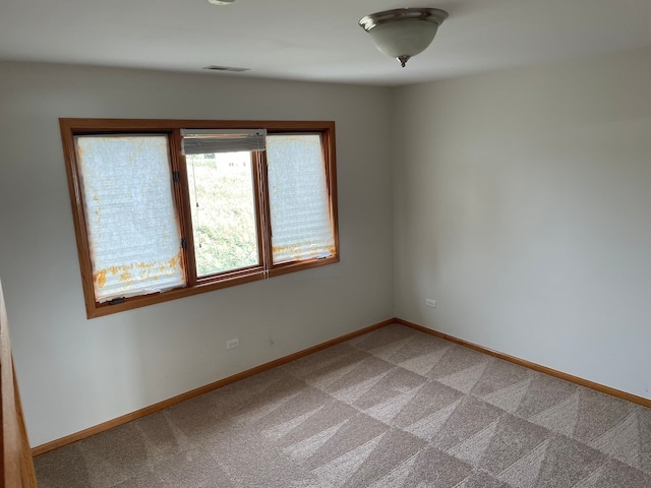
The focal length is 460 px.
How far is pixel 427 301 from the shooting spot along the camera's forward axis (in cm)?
464

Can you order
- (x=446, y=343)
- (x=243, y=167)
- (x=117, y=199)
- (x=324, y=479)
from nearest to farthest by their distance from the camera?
(x=324, y=479), (x=117, y=199), (x=243, y=167), (x=446, y=343)

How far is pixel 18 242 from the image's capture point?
9.16 feet

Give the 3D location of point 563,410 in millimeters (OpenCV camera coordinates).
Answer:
(1662, 1164, 3203)

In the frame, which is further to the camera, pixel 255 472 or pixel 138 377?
pixel 138 377

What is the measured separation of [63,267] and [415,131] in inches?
126

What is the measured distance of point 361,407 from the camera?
3.38 meters

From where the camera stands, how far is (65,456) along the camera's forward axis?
2.93 metres

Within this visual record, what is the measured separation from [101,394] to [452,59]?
3.30 meters

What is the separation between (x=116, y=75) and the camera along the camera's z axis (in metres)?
2.99

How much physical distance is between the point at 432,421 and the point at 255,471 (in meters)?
1.24

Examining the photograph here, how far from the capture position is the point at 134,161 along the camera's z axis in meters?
3.16

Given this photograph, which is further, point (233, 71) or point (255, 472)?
point (233, 71)

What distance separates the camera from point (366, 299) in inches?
185

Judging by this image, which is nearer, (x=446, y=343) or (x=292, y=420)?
(x=292, y=420)

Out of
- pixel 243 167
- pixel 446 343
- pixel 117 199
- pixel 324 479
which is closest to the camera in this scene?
pixel 324 479

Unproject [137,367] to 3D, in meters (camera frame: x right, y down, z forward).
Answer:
(-1.36, 0.90, 3.32)

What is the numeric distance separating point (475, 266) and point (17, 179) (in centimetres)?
354

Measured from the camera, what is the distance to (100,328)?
3.13 m

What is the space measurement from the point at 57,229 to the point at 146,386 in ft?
4.26

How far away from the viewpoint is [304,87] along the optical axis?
392cm

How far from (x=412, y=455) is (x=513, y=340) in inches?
64.9

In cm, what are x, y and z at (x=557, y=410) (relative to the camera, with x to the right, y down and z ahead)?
(163, 116, 321)
